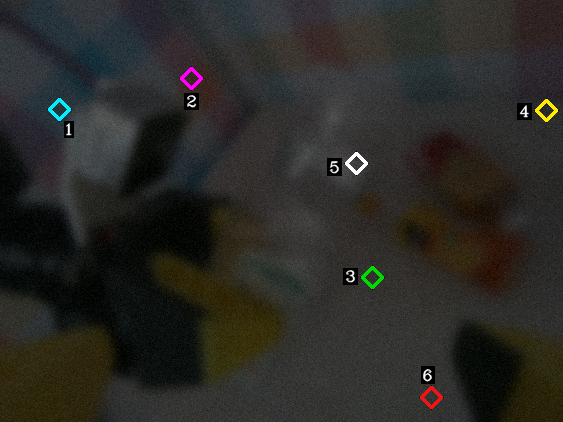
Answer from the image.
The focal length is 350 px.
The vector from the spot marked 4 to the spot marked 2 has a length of 0.68 meters.
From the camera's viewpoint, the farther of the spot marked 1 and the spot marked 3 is the spot marked 1.
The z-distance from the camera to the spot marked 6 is 0.35 meters.
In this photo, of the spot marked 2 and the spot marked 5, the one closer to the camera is the spot marked 5.
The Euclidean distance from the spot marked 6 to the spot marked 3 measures 0.15 meters.
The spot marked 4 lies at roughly 0.48 meters from the camera.
